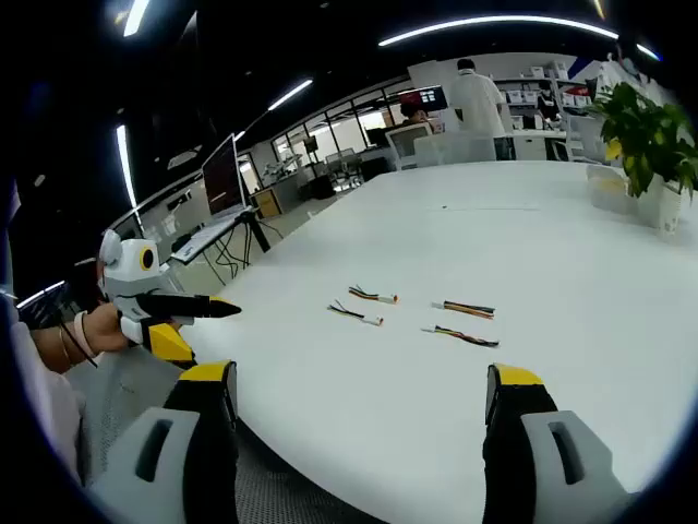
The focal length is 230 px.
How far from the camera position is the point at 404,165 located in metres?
2.102

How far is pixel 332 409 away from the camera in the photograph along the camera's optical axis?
0.210 metres

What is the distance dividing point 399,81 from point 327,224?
5393 mm

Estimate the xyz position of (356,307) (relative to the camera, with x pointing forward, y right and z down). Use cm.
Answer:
(34.5, -0.1, 6.2)

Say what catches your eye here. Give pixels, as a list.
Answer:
- cables [373,296]
- potted plant [649,137]

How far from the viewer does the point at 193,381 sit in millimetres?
69

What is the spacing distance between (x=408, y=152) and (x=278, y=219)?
329.2 cm

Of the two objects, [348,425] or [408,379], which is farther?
[408,379]

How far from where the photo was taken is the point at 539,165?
2.196 ft

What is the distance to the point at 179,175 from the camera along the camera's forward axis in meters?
4.135

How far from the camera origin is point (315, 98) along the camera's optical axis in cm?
461.4

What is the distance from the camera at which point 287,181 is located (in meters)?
4.756

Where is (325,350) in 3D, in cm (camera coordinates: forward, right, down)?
(28.7, -4.1, 11.2)

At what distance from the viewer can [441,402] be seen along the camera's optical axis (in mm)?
181

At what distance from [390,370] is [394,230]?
0.364 m

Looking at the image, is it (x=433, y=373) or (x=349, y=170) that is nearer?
(x=433, y=373)

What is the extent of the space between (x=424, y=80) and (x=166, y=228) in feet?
22.384
